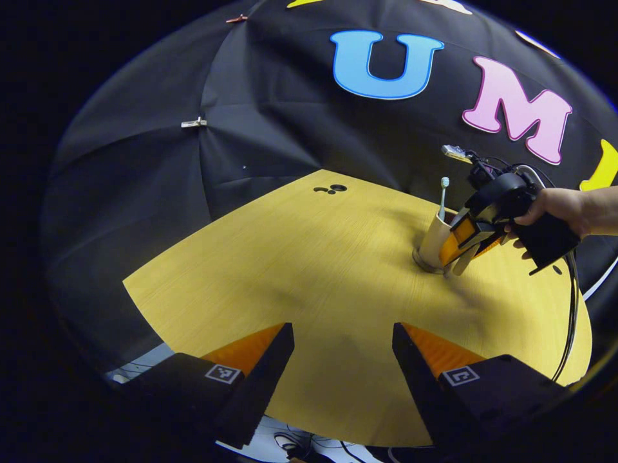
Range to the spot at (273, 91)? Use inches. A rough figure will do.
Roughly 22 in
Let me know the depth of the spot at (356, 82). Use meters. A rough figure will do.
Roughly 0.44 m
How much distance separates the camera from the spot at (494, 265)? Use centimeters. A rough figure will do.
Roughly 35 cm
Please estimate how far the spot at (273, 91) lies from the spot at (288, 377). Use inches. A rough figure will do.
Roughly 33 in
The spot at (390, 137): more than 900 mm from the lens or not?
No
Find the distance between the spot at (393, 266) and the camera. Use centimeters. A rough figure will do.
Roughly 34 cm
